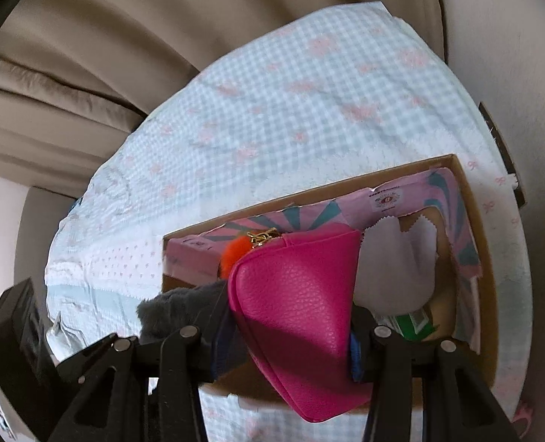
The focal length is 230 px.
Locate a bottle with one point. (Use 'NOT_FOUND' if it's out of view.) NOT_FOUND
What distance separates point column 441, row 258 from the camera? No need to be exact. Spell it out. One hundred seventy-two millimetres
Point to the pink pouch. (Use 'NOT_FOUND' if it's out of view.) column 298, row 310
